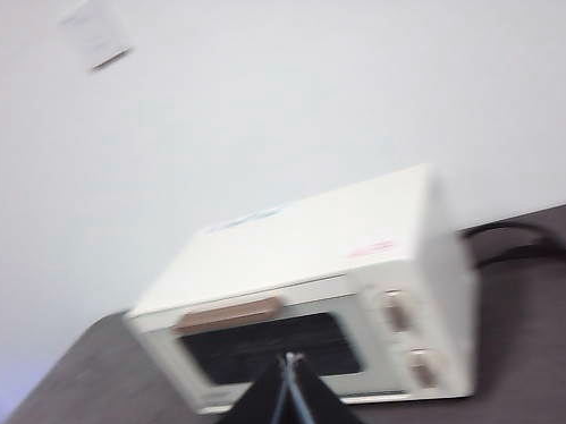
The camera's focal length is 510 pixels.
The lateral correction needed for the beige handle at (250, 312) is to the left.
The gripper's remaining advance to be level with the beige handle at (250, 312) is 36.2 centimetres.
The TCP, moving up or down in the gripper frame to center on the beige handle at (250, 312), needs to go 15.9 centimetres down.
